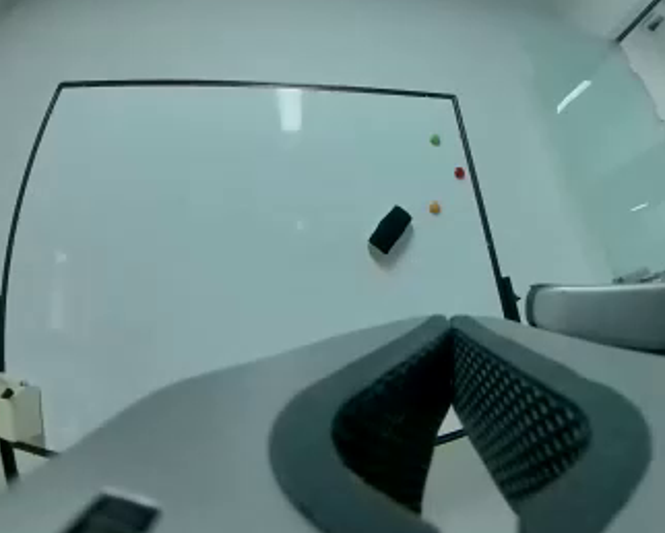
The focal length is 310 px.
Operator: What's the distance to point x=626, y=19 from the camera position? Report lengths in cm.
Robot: 78.5
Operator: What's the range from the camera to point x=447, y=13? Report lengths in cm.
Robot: 119.9
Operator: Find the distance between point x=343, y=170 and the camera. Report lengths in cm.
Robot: 70.4
